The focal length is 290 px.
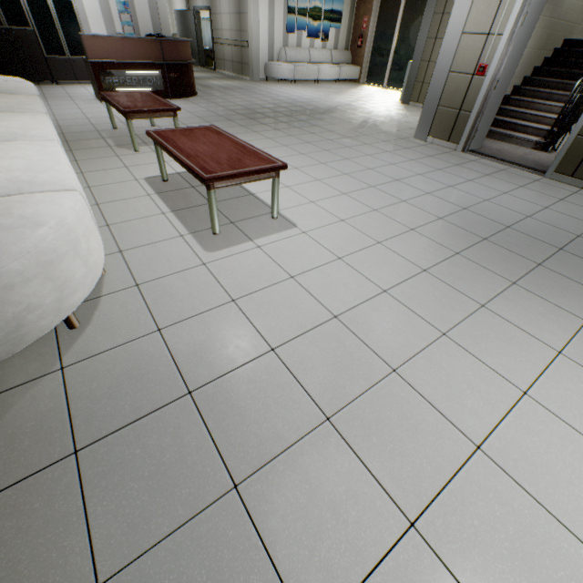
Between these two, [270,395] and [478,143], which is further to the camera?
[478,143]

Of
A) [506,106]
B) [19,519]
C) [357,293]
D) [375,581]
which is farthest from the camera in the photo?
[506,106]

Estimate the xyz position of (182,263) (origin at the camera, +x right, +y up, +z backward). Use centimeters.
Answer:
(-86, 22, -230)

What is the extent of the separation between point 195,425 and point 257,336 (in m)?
0.60

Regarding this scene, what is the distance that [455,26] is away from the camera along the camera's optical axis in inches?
187

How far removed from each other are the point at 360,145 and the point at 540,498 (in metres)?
5.38

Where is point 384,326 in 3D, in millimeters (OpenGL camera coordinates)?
(614, -231, -1916)

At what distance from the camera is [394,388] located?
157 centimetres

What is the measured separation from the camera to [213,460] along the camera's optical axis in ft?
4.12

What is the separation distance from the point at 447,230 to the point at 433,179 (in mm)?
1516

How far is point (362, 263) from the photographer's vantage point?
96.3 inches

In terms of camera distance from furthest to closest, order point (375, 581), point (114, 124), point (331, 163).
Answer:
point (114, 124) > point (331, 163) > point (375, 581)

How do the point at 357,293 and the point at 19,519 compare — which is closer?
the point at 19,519

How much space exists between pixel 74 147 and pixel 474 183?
5781 mm

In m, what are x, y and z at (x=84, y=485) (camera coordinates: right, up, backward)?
(-0.82, -0.77, -1.16)

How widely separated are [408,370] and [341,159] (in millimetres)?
3838

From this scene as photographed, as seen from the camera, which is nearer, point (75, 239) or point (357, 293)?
point (75, 239)

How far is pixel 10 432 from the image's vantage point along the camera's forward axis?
1.29 metres

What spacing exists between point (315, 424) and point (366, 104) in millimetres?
10073

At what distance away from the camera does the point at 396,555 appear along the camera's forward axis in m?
1.06

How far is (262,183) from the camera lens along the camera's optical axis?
143 inches

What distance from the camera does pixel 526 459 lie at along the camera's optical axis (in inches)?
52.6

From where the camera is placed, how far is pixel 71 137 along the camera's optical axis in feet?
15.2
